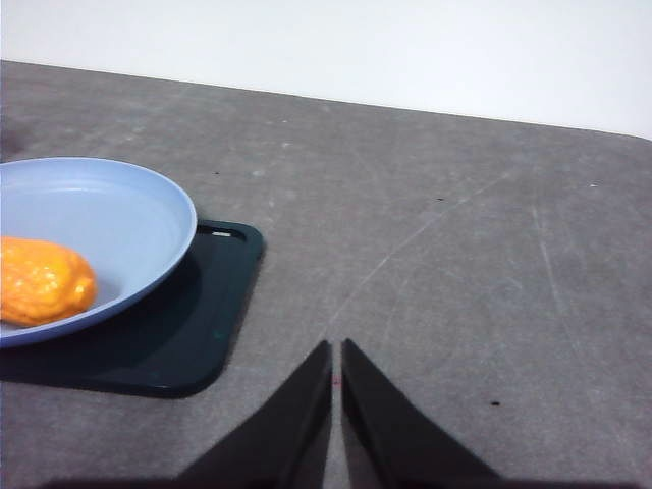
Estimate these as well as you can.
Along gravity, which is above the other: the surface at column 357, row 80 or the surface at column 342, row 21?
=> surface at column 342, row 21
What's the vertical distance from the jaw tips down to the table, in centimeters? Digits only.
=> 11.3
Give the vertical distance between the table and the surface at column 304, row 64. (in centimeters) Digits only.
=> 4.7
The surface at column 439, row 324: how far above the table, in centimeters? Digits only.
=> 0.0
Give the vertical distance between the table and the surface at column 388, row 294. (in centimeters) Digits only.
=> 0.0
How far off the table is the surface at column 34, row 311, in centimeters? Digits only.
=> 2.9
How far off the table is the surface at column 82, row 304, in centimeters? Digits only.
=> 2.5
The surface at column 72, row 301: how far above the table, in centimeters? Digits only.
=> 2.8
